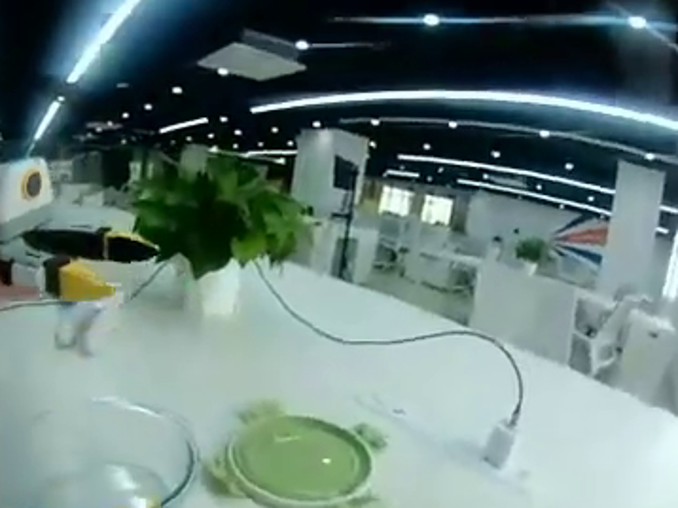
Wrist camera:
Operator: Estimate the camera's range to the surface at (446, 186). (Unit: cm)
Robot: 534.3
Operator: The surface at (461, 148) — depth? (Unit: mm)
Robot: 5290
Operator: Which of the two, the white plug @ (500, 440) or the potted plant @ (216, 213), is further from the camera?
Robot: potted plant
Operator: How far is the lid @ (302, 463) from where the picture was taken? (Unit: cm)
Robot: 37.9
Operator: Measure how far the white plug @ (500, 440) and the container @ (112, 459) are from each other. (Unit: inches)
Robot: 17.5
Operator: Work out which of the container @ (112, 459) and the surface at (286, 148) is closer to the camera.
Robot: container @ (112, 459)
